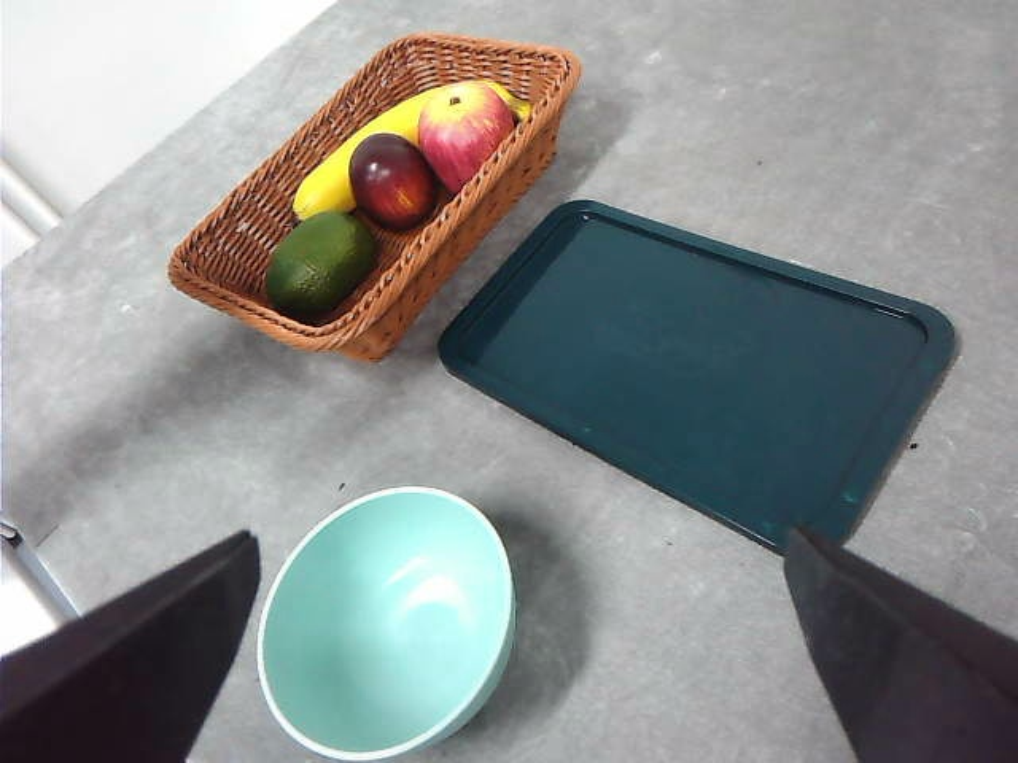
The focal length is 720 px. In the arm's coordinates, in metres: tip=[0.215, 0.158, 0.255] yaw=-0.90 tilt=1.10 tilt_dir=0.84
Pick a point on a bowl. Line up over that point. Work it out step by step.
Bowl: pixel (390, 620)
Going straight down, the gripper lands: below the picture
Offset right in the picture ≈ -0.139 m
Offset up in the picture ≈ 0.085 m
Picture right, in the arm's axes = (cos(yaw), sin(yaw)) = (cos(-0.90), sin(-0.90)) = (0.622, -0.783)
Picture up, in the arm's axes = (-sin(yaw), cos(yaw)) = (0.783, 0.622)
Move = offset right * picture right + offset up * picture up = -0.139 * (0.622, -0.783) + 0.085 * (0.783, 0.622) = (-0.020, 0.162) m
New position = tip + move = (0.215, 0.158) + (-0.020, 0.162) = (0.195, 0.320) m
Length of the move = sqrt((-0.020)^2 + 0.162^2) = 0.163 m
Lined up to begin with (within 0.02 m)? 0.163 >= 0.02, so no
